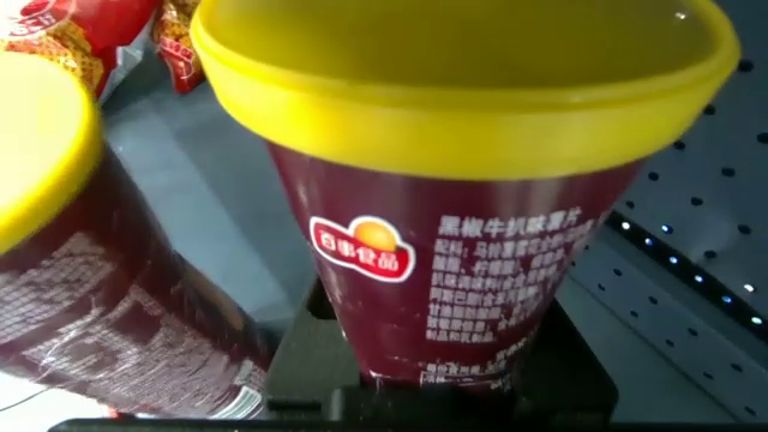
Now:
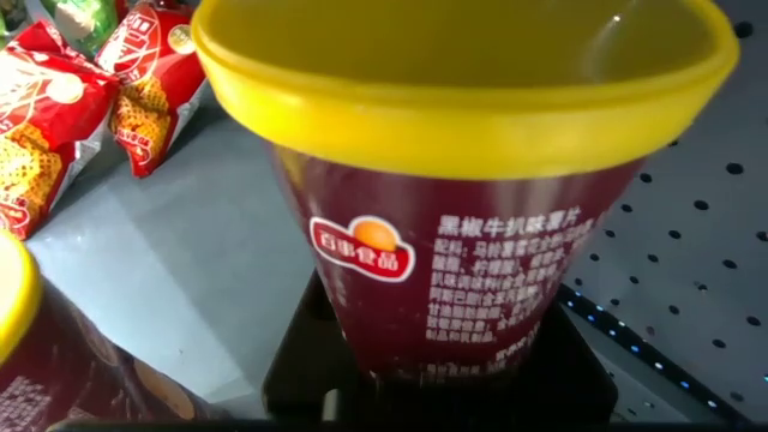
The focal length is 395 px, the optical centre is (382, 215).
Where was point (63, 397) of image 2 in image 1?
[124, 270]
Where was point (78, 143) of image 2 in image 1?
[120, 49]
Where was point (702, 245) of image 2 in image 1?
out of view
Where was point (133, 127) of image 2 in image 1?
[177, 37]
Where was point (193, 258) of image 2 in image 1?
[237, 177]
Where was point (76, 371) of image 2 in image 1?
[136, 246]
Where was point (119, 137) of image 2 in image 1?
[162, 47]
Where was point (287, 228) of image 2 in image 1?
hidden
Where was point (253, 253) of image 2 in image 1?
hidden
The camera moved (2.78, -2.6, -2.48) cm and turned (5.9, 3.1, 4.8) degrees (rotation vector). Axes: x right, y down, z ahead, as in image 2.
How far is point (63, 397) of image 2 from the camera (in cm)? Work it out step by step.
In image 1: (124, 270)
Lens distortion: small
Corrected for the turn = (124, 270) rotated by (-5.9, -3.1, -4.8) degrees = (93, 339)
Shift in y = 339 − 397 = -58 px
Pixels from centre = 339 − 215 = 124 px
Depth = (focal length × move down − pixels from centre × move ahead) / shift = (395 × (-2.6) − 124 × (-2.48)) / (-58) = (-1027 − (-307.52)) / (-58) = -719.48 / (-58) = 12.4 cm
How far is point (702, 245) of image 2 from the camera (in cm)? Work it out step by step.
In image 1: out of view, so can't triangulate
Estimated depth ≈ 19.8 cm
